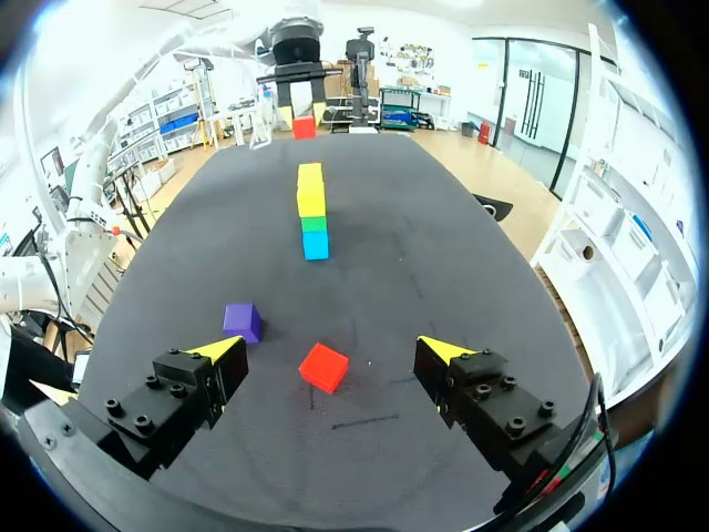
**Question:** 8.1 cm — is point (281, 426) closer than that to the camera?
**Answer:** no

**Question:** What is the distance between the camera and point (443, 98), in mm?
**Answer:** 3499 mm

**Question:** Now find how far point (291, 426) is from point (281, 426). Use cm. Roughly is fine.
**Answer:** 1 cm

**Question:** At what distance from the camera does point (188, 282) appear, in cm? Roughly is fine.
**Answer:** 27 cm

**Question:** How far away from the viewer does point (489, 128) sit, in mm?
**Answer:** 3256 mm

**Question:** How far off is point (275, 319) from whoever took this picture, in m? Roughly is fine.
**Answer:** 0.24 m

